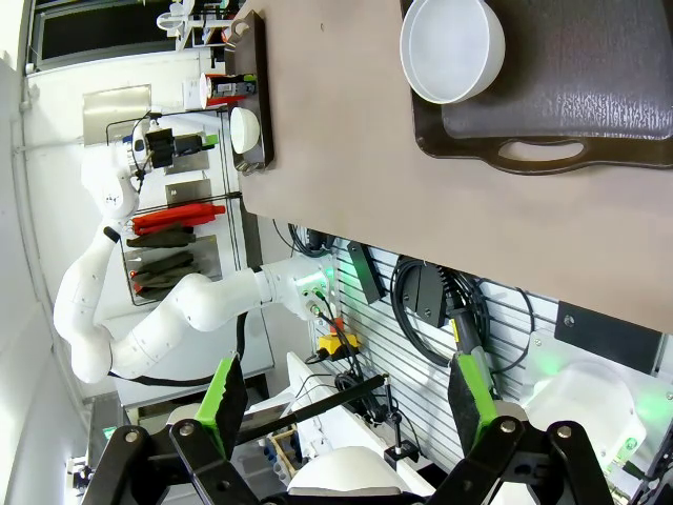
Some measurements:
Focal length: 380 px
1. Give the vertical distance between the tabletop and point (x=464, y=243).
Approx. 0.000 m.
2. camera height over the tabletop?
Approx. 0.301 m.
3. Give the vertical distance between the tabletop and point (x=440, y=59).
Approx. 0.022 m.
